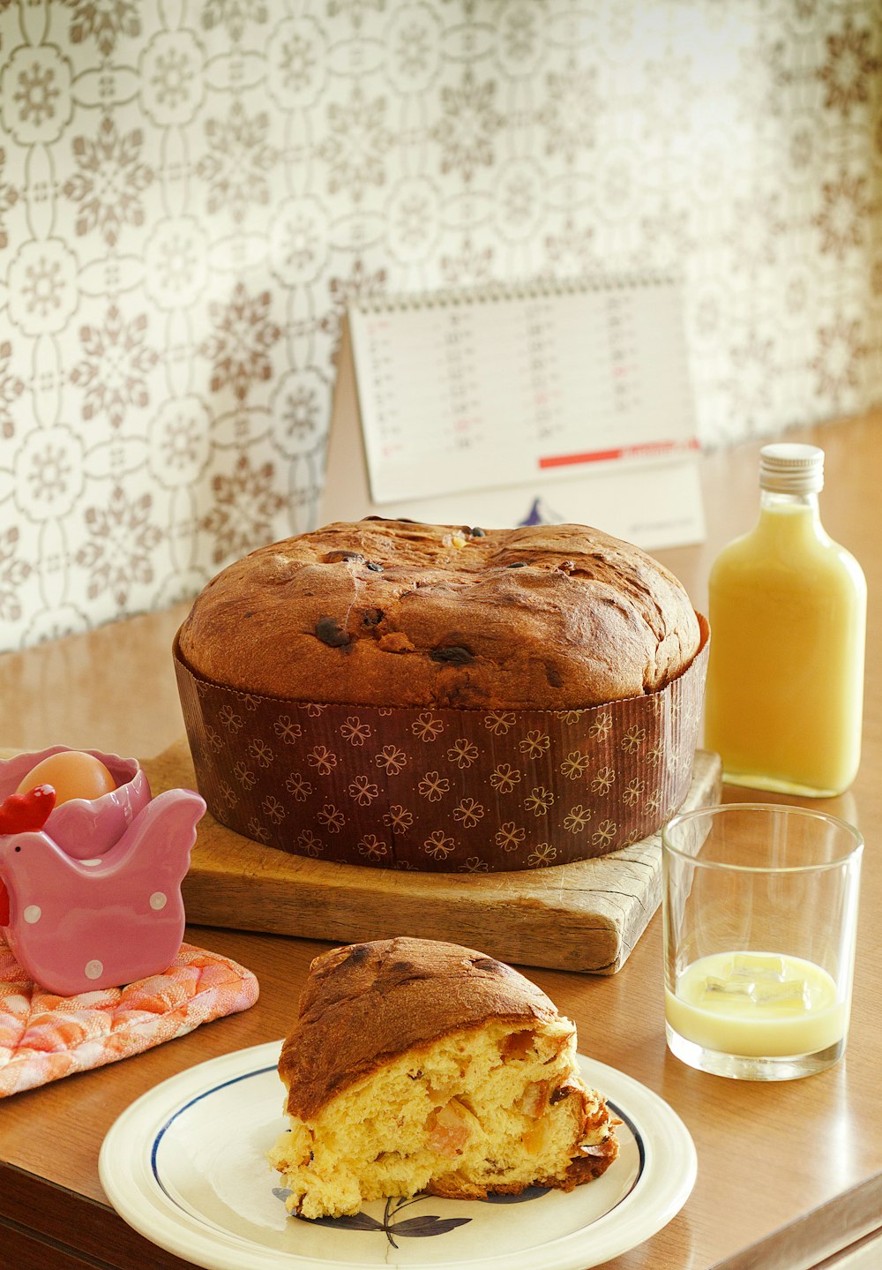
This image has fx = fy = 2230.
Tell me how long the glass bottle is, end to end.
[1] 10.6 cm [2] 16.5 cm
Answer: 2
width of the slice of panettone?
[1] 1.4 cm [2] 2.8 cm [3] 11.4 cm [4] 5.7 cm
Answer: 3
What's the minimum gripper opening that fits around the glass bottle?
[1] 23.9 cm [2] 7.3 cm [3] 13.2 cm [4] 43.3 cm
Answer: 2
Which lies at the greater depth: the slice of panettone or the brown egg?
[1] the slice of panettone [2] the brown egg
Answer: 2
